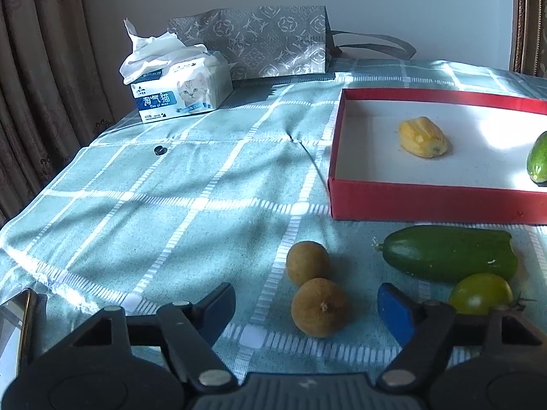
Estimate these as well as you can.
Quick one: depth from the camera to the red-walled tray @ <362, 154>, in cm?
The camera is 27.4 cm from the red-walled tray @ <362, 154>.
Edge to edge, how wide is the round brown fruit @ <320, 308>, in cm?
2.8 cm
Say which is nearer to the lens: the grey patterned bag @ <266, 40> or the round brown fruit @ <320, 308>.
That would be the round brown fruit.
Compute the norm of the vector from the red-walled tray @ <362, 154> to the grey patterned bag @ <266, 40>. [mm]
roughly 314 mm
